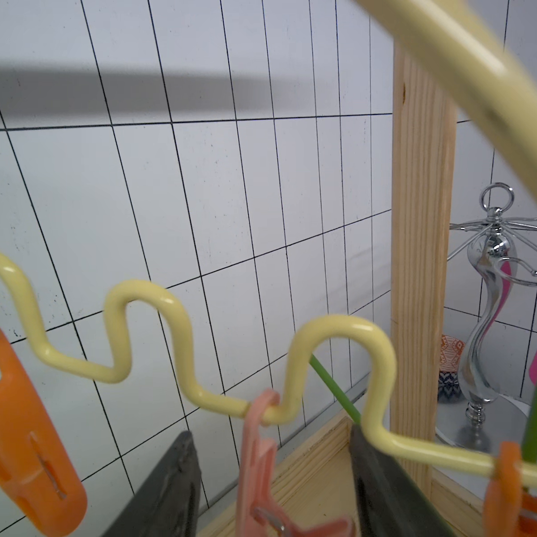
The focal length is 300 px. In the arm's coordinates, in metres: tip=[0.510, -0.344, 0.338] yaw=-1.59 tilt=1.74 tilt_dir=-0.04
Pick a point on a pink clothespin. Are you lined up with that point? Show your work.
Pink clothespin: pixel (251, 476)
Spot straight below the gripper: (267, 440)
Offset right in the picture ~ -0.006 m
Offset up in the picture ~ -0.005 m
Picture right, in the arm's axes = (cos(yaw), sin(yaw)) = (cos(-1.59), sin(-1.59)) = (-0.019, -1.000)
Picture up, in the arm's axes = (-sin(yaw), cos(yaw)) = (1.000, -0.019)
Move = offset right * picture right + offset up * picture up = -0.006 * (-0.019, -1.000) + (-0.005) * (1.000, -0.019) = (-0.005, 0.006) m
Goal = tip + move = (0.510, -0.344) + (-0.005, 0.006) = (0.505, -0.338) m
Length of the move = sqrt((-0.005)**2 + 0.006**2) = 0.008 m
Lined up (within 0.02 m)? 0.008 < 0.02, so yes
